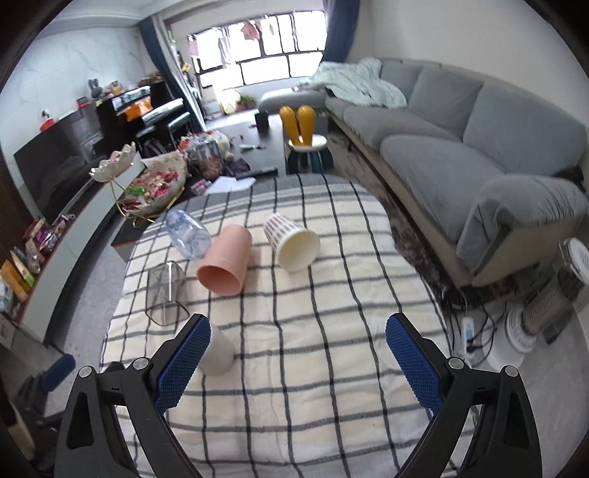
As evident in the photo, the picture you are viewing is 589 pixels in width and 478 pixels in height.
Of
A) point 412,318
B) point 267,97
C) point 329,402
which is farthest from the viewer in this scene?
point 267,97

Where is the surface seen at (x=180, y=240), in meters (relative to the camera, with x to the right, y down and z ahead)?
(-0.215, -0.023, 0.375)

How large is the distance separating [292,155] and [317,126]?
3.215ft

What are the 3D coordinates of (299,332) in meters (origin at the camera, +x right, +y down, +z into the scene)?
(0.002, 0.108, 0.294)

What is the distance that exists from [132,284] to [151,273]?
0.391ft

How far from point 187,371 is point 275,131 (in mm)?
1333

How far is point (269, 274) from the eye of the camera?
1.215 ft

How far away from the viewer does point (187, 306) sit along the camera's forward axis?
0.331 meters

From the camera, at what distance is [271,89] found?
3.657 meters

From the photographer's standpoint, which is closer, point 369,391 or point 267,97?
point 369,391

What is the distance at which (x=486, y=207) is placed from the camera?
393 millimetres

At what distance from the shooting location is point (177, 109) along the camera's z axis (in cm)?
225.4

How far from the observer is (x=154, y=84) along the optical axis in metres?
2.011

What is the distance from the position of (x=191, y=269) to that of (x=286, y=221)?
0.661 ft

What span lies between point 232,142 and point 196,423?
1269 mm

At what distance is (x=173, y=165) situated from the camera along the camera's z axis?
0.732 metres

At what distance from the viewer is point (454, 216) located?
0.584 m

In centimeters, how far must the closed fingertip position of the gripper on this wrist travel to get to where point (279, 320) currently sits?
19.3

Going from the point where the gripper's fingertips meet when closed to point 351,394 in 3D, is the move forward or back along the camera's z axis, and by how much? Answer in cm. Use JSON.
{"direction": "forward", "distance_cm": 10.0}

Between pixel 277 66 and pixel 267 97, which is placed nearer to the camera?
pixel 267 97

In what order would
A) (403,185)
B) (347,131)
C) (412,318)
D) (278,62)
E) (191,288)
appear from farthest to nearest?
(278,62) → (347,131) → (403,185) → (191,288) → (412,318)

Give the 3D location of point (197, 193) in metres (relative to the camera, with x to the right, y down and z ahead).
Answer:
(-0.363, -0.214, 0.744)

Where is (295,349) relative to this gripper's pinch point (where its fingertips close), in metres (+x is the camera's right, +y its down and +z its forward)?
(-0.004, 0.090, 0.149)

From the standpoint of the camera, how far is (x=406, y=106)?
1.439 meters

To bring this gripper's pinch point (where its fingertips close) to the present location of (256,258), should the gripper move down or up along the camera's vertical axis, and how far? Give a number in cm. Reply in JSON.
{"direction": "up", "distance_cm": 2.7}

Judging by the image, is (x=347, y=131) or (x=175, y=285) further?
(x=347, y=131)

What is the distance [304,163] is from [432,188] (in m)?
0.992
